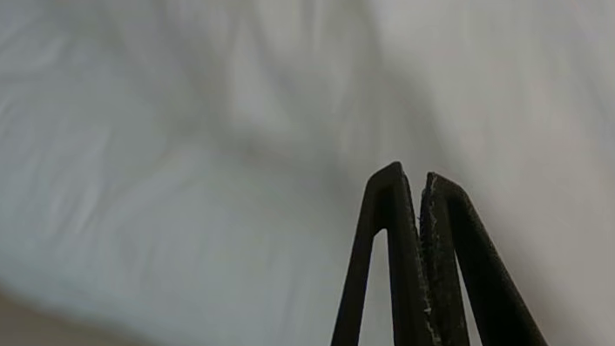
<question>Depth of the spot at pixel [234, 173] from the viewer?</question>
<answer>47.3 cm</answer>
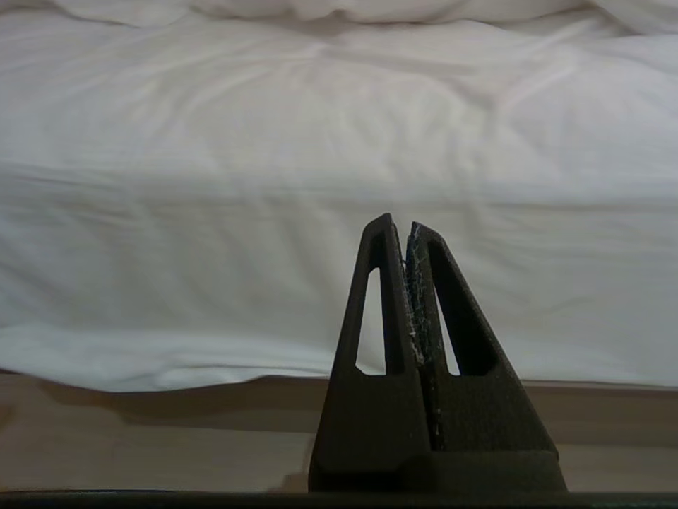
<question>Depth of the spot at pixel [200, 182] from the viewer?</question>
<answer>39.7 cm</answer>
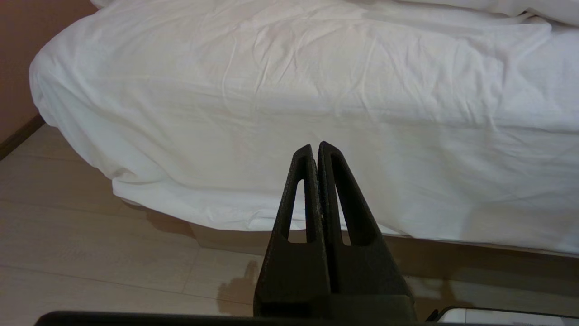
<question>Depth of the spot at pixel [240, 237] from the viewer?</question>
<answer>76.4 cm</answer>
